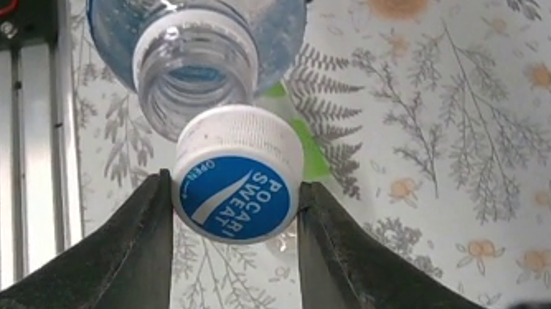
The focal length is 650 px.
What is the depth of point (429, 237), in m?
0.425
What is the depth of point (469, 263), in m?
0.417
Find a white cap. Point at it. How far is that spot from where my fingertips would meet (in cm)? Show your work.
Where the fingertips would meet: at (238, 195), depth ≈ 14.9 cm
White cap: at (240, 156), depth ≈ 13.6 cm
Ahead = object depth − fingertip depth = 13.6 − 14.9 = -1.3 cm
Right of the fingertips ≈ 0.1 cm
Down from the fingertips ≈ -1.0 cm
Straight-line distance = √(ahead² + right² + down²) = √((-1.3)² + 0.1² + (-1.0)²) = 1.6 cm
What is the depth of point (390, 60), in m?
0.477
